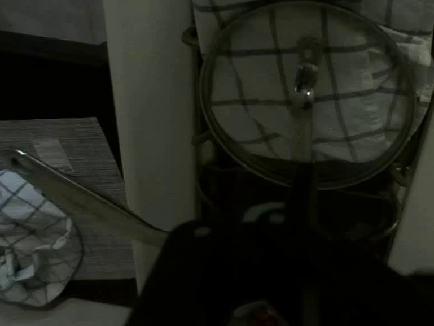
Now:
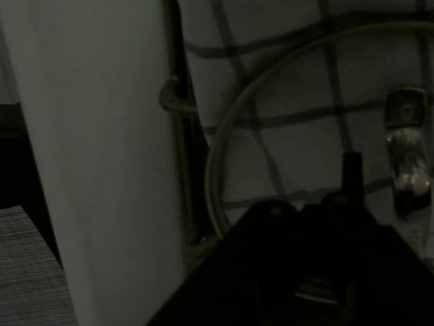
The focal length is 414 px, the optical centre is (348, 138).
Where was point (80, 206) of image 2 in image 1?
[133, 104]
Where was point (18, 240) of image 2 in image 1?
[91, 143]
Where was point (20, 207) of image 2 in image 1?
[95, 118]
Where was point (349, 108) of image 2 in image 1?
[282, 50]
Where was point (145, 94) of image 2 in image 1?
[177, 35]
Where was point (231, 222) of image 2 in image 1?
[215, 114]
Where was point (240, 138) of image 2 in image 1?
[221, 61]
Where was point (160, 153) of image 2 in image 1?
[184, 75]
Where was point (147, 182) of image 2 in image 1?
[174, 93]
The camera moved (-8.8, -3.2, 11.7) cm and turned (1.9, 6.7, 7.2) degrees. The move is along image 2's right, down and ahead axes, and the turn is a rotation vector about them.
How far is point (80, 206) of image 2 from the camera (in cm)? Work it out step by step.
In image 1: (133, 104)
Lens distortion: small
Corrected for the turn = (133, 104) rotated by (-1.9, -6.7, -7.2) degrees = (66, 148)
Disparity in y = 148 − 206 = -58 px
Pixels from centre = 148 − 138 = 10 px
Depth = (focal length × move down − pixels from centre × move ahead) ÷ disparity = (414 × (-3.2) − 10 × 11.7) ÷ (-58) = (-1324.8 − 117) ÷ (-58) = -1441.8 ÷ (-58) = 24.9 cm
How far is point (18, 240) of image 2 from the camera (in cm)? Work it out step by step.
In image 1: (91, 143)
Lens distortion: small
Corrected for the turn = (91, 143) rotated by (-1.9, -6.7, -7.2) degrees = (22, 196)
Disparity in y = 196 − 240 = -44 px
Pixels from centre = 196 − 138 = 58 px
Depth = (focal length × move down − pixels from centre × move ahead) ÷ disparity = (414 × (-3.2) − 58 × 11.7) ÷ (-44) = (-1324.8 − 678.6) ÷ (-44) = -2003.4 ÷ (-44) = 45.5 cm
